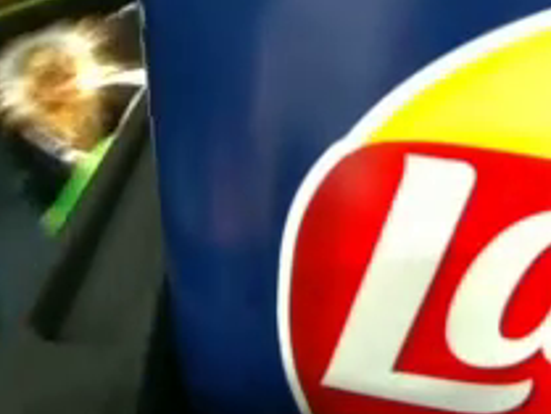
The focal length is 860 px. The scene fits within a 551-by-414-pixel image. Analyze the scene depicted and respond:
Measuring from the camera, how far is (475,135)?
1.93 inches

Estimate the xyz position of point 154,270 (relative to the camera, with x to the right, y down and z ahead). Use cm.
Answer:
(-1.0, 0.5, 7.6)

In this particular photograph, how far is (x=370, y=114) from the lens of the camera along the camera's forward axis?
0.050 meters

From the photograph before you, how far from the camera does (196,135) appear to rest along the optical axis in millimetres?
58

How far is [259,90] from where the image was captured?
53 millimetres

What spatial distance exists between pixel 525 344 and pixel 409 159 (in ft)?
0.052

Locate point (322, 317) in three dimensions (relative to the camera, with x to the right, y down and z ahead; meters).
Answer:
(0.003, 0.007, 0.059)

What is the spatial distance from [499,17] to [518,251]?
15 millimetres

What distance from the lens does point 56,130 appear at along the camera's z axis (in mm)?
322

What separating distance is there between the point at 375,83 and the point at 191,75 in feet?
0.045

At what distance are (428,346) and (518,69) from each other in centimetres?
2.0

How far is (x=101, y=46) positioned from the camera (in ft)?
1.060

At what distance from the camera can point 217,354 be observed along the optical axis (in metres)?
0.067

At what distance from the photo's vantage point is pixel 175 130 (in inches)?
2.39

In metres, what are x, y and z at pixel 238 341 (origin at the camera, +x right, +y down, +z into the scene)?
(-0.002, 0.010, 0.065)

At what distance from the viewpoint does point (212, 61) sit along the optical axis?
5.4cm

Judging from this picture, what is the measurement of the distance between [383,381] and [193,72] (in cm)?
2.5
